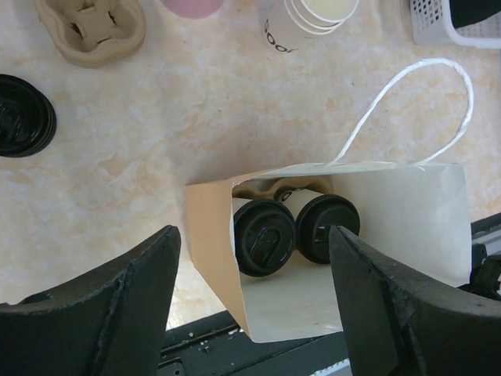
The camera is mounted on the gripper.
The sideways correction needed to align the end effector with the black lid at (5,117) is 0.29 m to the left.
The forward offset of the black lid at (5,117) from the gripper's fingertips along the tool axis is 0.23 m.
